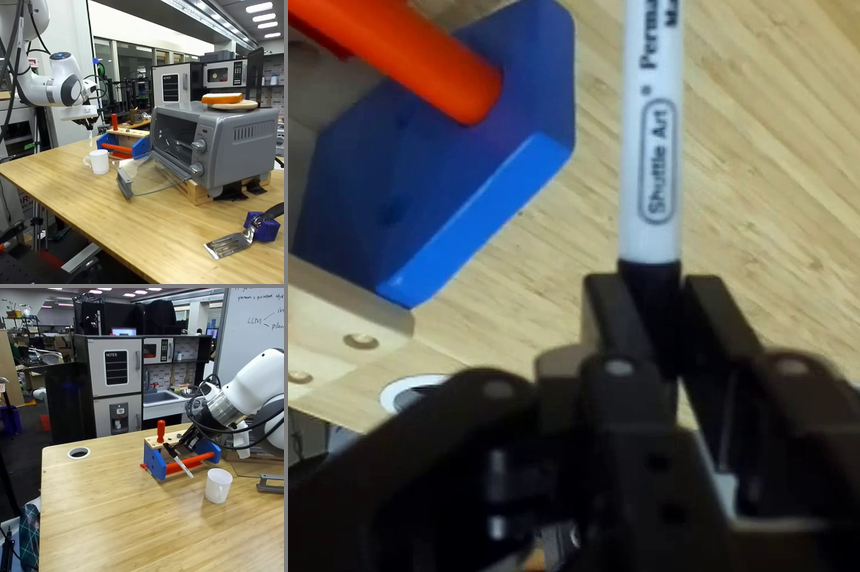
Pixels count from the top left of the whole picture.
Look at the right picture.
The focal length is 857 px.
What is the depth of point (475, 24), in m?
0.282
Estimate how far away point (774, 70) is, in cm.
32.5
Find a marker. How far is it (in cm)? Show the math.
Position in the image: (652, 61)
Edges: (624, 34), (681, 35)
Apparent size = sqrt((681 - 624)^2 + (35 - 34)^2) = 57 px
Real size ≈ 1.1 cm
Distance = focal length * real size / apparent size = 857 * 1.1 / 57 = 16.5 cm
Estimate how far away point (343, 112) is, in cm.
33.9
